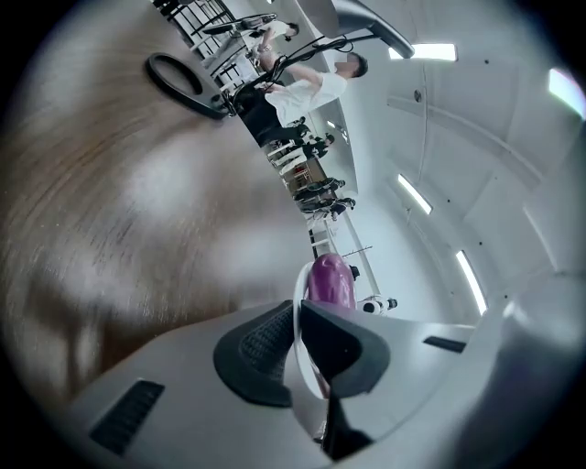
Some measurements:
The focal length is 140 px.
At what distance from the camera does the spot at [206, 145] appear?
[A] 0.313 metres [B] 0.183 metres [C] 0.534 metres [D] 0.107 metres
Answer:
[B] 0.183 metres
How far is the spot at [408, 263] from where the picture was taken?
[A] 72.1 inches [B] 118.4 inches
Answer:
[B] 118.4 inches
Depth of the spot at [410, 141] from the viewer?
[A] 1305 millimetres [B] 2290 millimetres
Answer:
[B] 2290 millimetres
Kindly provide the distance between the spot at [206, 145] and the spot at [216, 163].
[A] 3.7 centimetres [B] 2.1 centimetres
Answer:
[A] 3.7 centimetres
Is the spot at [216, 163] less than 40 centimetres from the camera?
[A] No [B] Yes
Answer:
[B] Yes
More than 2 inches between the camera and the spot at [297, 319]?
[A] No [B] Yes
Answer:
[B] Yes
